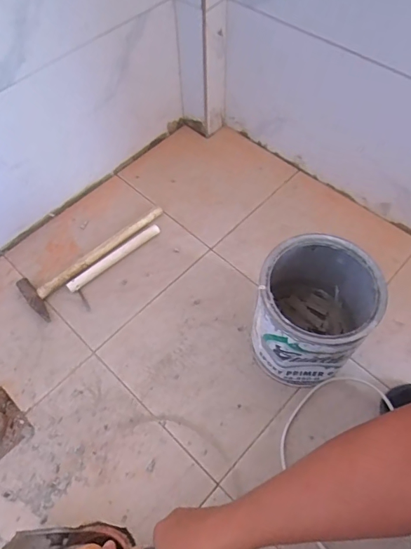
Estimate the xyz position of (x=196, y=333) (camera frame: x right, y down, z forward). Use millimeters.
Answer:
(-17, 108, 750)

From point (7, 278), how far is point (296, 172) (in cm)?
67.5

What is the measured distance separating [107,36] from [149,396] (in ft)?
2.273

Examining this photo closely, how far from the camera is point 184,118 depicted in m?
1.071

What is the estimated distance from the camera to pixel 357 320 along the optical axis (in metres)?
0.676

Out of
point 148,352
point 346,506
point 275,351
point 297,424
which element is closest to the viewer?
point 346,506

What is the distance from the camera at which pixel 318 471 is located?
14.21 inches

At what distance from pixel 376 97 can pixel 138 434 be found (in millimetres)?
705

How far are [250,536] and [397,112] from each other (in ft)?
2.255

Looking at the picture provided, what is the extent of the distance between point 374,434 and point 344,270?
1.096 feet

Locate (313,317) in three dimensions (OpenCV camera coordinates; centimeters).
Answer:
(19.1, 7.7, 72.6)

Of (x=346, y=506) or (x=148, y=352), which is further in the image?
(x=148, y=352)

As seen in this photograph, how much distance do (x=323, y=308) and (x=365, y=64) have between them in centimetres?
42.6

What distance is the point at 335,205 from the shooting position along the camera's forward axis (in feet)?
2.951

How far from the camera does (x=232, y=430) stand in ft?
2.157

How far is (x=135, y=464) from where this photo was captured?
63.3cm

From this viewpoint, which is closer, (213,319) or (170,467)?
(170,467)

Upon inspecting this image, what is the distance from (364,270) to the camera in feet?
1.924

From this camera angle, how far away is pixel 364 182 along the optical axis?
0.856 meters

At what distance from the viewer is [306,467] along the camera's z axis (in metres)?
0.372

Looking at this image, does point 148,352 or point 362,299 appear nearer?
point 362,299

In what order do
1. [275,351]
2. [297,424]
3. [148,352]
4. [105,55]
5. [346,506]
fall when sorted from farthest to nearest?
[105,55]
[148,352]
[297,424]
[275,351]
[346,506]

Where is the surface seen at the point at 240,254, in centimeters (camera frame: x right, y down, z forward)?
(7.3, -4.1, 83.7)
